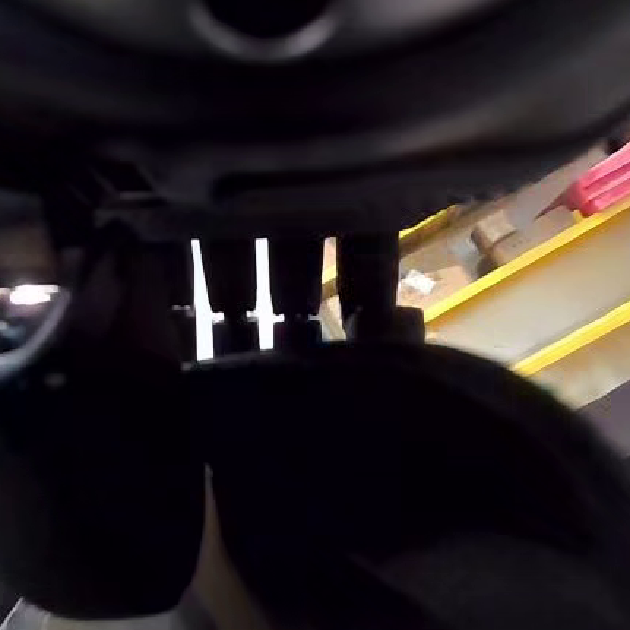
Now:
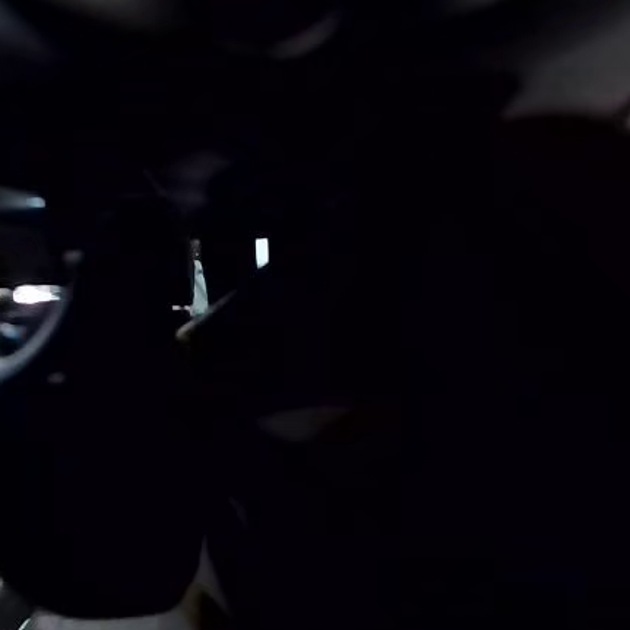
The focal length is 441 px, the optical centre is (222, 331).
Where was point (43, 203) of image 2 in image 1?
on the gripper
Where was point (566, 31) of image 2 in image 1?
on the gripper
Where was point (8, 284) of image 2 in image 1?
on the gripper
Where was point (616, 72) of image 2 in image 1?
on the gripper
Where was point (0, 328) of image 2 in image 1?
on the gripper
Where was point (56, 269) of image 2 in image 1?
on the gripper
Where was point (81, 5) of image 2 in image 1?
on the gripper
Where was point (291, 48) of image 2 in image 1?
on the gripper
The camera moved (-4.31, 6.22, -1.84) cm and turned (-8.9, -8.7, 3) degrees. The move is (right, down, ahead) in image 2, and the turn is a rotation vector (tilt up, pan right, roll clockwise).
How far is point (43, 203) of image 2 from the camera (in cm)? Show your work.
Match in image 1: it moves with the camera, so can't triangulate
Depth by eye ≈ 5.0 cm
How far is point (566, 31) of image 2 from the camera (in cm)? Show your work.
Match in image 1: it moves with the camera, so can't triangulate
Depth by eye ≈ 4.3 cm
